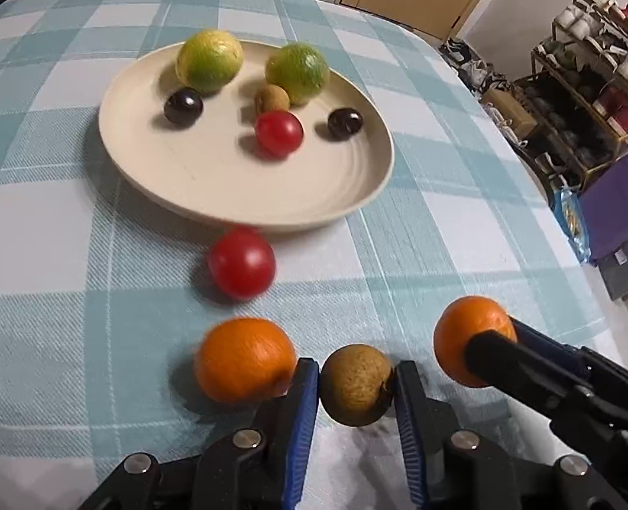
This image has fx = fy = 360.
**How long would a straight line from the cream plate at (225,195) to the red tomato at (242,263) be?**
About 0.072 m apart.

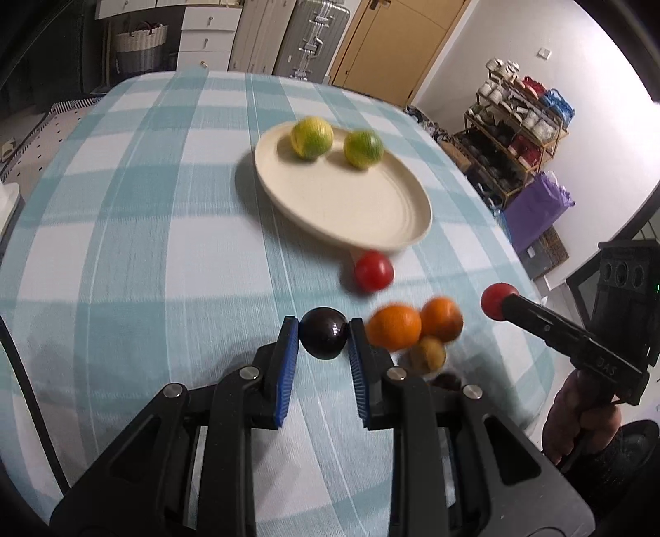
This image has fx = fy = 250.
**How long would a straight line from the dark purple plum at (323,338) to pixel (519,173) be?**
About 2.017 m apart.

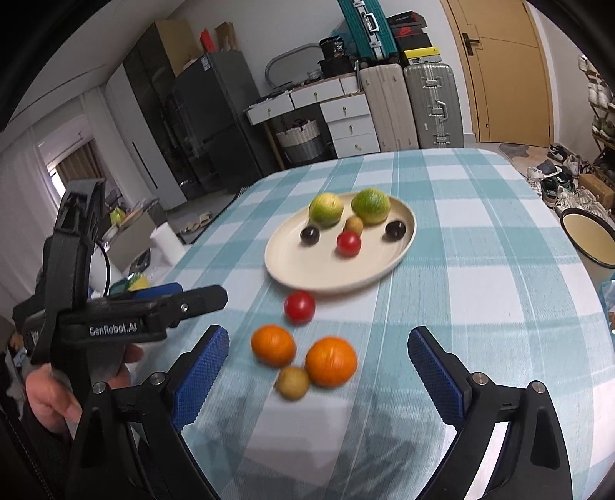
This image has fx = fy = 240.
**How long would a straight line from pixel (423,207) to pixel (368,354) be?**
About 0.244 m apart.

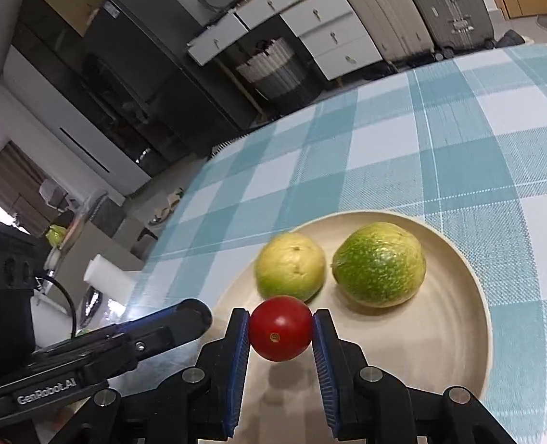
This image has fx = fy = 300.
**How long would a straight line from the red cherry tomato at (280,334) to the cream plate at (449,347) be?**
About 0.095 m apart.

